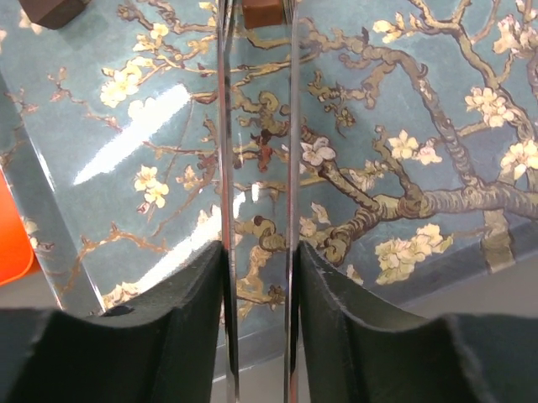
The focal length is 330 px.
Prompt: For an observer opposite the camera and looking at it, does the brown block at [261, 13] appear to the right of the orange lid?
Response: no

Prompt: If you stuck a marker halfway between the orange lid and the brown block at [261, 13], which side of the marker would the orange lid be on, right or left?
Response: left

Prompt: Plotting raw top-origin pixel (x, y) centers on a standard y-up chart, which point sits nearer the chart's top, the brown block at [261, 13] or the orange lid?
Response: the orange lid

